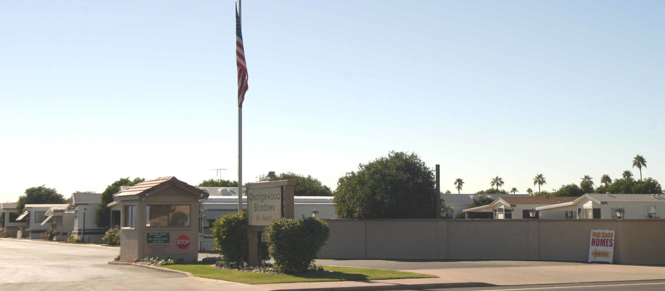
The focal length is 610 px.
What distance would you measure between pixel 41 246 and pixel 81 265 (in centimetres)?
2294

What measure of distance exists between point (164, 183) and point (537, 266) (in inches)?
631

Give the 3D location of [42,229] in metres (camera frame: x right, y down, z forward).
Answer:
(-32.06, 9.26, 67.29)

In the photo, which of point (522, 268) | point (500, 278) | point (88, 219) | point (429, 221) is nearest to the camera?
point (500, 278)

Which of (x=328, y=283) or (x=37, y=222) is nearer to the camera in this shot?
(x=328, y=283)

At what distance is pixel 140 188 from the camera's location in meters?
24.6

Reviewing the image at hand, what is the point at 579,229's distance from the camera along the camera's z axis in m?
29.3

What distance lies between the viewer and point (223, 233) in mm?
21782

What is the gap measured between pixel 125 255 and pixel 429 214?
56.5ft

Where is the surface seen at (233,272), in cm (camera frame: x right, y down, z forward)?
(-326, 419, 1995)

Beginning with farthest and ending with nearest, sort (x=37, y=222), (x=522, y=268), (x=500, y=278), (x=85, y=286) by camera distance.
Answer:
(x=37, y=222) → (x=522, y=268) → (x=500, y=278) → (x=85, y=286)

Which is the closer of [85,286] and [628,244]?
[85,286]

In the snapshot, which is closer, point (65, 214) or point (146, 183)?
point (146, 183)

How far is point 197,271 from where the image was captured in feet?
66.6

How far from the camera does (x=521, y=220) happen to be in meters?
30.1

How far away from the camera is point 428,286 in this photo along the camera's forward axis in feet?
57.6

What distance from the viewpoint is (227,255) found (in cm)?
2165

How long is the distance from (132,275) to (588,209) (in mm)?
39983

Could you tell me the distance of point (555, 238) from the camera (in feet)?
96.9

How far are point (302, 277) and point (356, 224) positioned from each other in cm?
1301

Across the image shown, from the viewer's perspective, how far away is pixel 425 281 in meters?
18.3

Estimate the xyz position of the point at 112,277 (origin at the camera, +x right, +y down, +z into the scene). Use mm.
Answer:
(-6956, 4172, 19182)

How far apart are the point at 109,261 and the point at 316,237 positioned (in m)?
12.0
